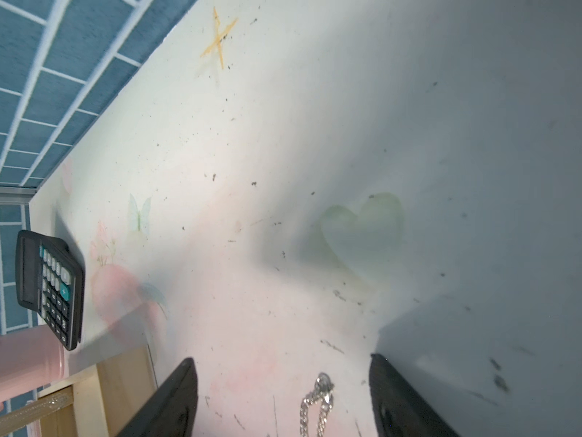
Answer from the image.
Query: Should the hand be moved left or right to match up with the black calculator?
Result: left
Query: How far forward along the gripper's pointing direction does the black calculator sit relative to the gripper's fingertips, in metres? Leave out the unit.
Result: 0.209
